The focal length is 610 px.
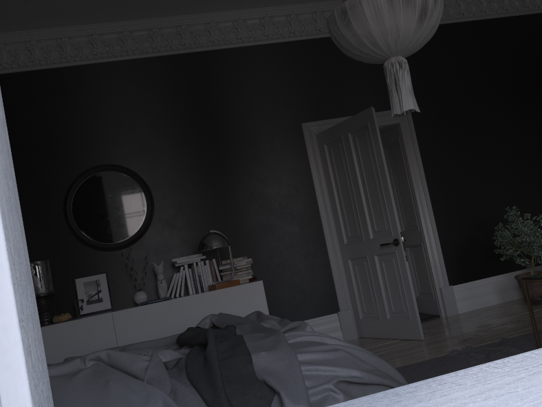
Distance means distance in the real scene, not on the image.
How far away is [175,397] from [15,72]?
4915 millimetres

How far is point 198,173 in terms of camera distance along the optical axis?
6741 mm

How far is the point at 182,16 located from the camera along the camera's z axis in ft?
22.3

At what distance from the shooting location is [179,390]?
273cm

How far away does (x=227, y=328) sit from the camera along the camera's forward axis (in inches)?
136

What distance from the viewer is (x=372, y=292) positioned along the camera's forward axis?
21.6 ft

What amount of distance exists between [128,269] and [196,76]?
226 cm

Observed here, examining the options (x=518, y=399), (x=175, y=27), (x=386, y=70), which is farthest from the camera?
(x=175, y=27)

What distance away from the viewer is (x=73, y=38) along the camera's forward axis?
259 inches

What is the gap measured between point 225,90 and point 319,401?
191 inches

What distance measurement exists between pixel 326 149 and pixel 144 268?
7.98 ft

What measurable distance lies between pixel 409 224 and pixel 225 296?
111 inches

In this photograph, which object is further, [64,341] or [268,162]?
[268,162]

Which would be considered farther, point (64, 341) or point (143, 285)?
point (143, 285)

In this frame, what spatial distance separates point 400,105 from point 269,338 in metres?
1.85

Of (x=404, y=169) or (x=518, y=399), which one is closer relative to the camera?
(x=518, y=399)

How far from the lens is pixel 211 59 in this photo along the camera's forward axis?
22.8ft

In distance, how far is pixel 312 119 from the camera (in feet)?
23.3

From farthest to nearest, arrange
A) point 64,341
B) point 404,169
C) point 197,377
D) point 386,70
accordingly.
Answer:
point 404,169 > point 64,341 > point 386,70 > point 197,377

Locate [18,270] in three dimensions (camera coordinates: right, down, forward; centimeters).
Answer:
(-20, 5, 49)

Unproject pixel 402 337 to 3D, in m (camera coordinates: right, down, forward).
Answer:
(1.34, 1.37, 6.22)

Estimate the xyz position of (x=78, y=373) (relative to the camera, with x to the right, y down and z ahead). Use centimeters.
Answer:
(-91, 80, 288)

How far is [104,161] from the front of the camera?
6542 millimetres
